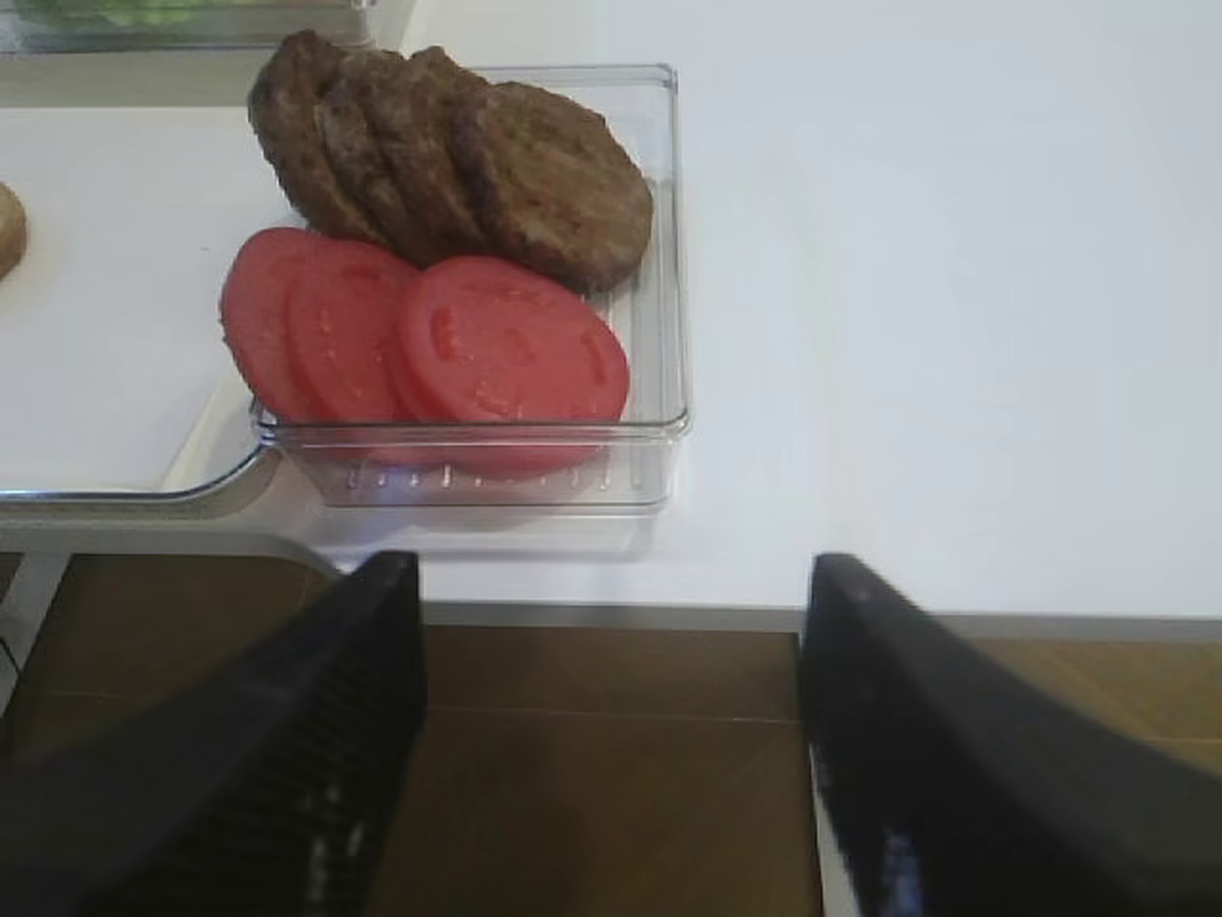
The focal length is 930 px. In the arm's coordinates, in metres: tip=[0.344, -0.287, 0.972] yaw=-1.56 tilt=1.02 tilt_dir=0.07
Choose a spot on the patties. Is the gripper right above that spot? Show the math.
Patties: pixel (463, 157)
Where the gripper would land: (658, 875)
Gap right in the image ≈ -0.063 m
Gap up in the image ≈ 0.225 m
Image right, in the arm's axes = (cos(yaw), sin(yaw)) = (cos(-1.56), sin(-1.56)) = (0.011, -1.000)
Image up, in the arm's axes = (-sin(yaw), cos(yaw)) = (1.000, 0.011)
Move = gap right × image right + gap up × image up = -0.063 × (0.011, -1.000) + 0.225 × (1.000, 0.011) = (0.224, 0.065) m
Goal = tip + move = (0.344, -0.287) + (0.224, 0.065) = (0.568, -0.222) m
Length of the move = √(0.224² + 0.065²) = 0.233 m
Lined up (within 0.02 m)? 0.233 ≥ 0.02, so no
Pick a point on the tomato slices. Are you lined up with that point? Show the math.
Tomato slices: pixel (424, 339)
Where the gripper would land: (658, 875)
Gap right in the image ≈ -0.070 m
Gap up in the image ≈ 0.150 m
Image right, in the arm's axes = (cos(yaw), sin(yaw)) = (cos(-1.56), sin(-1.56)) = (0.011, -1.000)
Image up, in the arm's axes = (-sin(yaw), cos(yaw)) = (1.000, 0.011)
Move = gap right × image right + gap up × image up = -0.070 × (0.011, -1.000) + 0.150 × (1.000, 0.011) = (0.149, 0.072) m
Goal = tip + move = (0.344, -0.287) + (0.149, 0.072) = (0.493, -0.215) m
Length of the move = √(0.149² + 0.072²) = 0.165 m
Lined up (within 0.02 m)? 0.165 ≥ 0.02, so no
